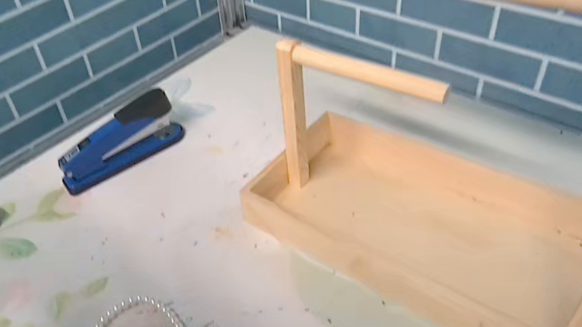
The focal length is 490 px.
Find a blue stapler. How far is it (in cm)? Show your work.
Location: (137, 134)
Edges: (61, 169), (170, 113)
Size in pixels = sqrt((170 - 61)**2 + (169 - 113)**2) = 123 px
Physical size ~ 14.3 cm
Depth = focal length * physical size / size in pixels = 490 * 14.3 / 123 = 57.0 cm
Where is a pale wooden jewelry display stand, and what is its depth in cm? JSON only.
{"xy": [504, 258], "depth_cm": 43.2}
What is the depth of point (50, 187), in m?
0.596
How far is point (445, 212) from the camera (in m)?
0.478
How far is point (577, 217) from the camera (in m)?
0.424
